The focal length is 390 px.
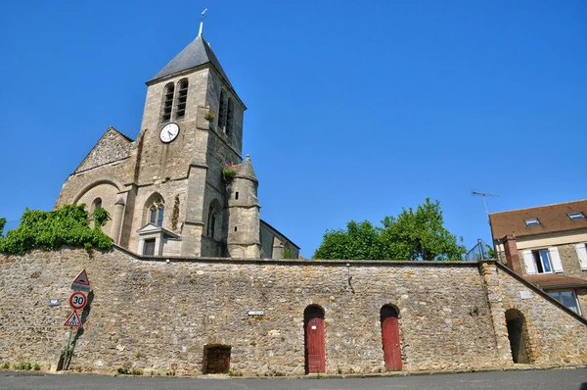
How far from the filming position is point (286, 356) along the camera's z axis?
11633mm

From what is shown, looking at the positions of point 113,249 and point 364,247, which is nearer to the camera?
point 113,249

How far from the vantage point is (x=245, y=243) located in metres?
22.2

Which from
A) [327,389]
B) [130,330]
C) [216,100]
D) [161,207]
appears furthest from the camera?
[216,100]

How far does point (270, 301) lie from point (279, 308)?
0.35 meters

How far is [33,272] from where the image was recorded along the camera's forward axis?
511 inches

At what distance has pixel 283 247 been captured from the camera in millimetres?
31078

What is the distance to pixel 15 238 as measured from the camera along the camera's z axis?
1345cm

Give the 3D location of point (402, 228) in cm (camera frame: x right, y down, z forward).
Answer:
(832, 258, 2969)

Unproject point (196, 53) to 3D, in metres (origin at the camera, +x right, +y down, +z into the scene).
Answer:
(-7.13, -10.36, 28.52)

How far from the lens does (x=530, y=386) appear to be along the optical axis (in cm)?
818

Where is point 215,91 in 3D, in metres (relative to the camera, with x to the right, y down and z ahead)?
(-5.31, -7.04, 26.55)

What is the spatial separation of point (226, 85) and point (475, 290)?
21.8 metres

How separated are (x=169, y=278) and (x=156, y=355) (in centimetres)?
228

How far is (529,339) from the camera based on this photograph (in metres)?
12.6

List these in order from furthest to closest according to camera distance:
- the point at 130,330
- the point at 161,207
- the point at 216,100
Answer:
1. the point at 216,100
2. the point at 161,207
3. the point at 130,330

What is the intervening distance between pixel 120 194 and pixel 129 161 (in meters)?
2.31

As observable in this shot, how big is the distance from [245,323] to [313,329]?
7.14 feet

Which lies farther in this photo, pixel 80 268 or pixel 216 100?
pixel 216 100

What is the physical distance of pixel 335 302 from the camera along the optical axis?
1248 centimetres

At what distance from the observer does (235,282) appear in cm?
1250

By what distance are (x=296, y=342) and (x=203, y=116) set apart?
16.5 meters

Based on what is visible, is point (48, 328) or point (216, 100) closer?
point (48, 328)
